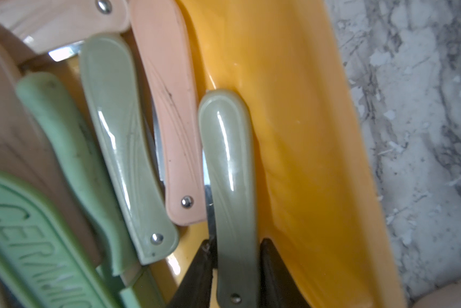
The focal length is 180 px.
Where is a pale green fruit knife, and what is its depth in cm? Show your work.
Pixel: (108, 70)
Opposite edges: (103, 154), (146, 143)
Apparent span = sqrt((146 - 103)**2 + (154 - 143)**2) = 44 px
Physical span ~ 1.9 cm
Distance = focal length * physical span / apparent span = 180 * 1.9 / 44 = 7.8 cm
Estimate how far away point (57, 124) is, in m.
0.070
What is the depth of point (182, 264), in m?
0.098
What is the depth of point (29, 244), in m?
0.063
